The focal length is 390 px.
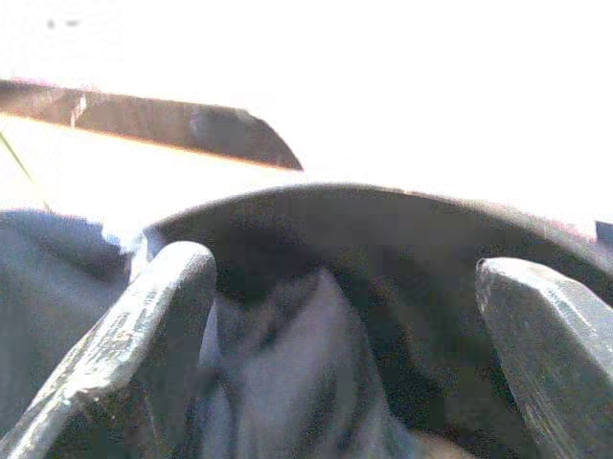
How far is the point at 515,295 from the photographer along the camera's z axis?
0.272 feet

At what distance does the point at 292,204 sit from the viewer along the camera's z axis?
0.659 ft

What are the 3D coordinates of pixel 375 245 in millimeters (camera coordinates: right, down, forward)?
(35, 9, 213)

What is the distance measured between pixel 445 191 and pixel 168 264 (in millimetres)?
143

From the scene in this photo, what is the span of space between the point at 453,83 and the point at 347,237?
11.6 centimetres

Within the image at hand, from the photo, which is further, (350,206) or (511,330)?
(350,206)

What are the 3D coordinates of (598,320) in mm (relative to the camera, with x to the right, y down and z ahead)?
(49, 16, 66)

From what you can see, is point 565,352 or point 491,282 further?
point 491,282

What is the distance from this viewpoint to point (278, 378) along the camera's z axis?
175 mm

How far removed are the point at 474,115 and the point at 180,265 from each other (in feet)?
0.715

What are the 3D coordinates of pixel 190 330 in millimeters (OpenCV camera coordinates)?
(-25, 21, 80)

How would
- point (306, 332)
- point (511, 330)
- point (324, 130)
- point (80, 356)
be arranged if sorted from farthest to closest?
point (324, 130)
point (306, 332)
point (511, 330)
point (80, 356)

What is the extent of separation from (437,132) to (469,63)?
45 mm

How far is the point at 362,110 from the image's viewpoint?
0.270m

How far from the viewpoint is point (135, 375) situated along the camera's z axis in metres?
0.058

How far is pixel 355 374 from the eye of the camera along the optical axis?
0.648 feet

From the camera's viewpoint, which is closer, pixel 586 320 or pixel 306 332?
pixel 586 320

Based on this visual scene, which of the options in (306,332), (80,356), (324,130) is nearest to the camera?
(80,356)

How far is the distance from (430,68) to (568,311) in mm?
202

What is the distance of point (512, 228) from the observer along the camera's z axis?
0.580ft

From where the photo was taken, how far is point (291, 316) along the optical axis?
8.17 inches

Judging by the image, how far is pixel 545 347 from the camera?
72 millimetres

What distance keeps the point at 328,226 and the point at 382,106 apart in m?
0.104
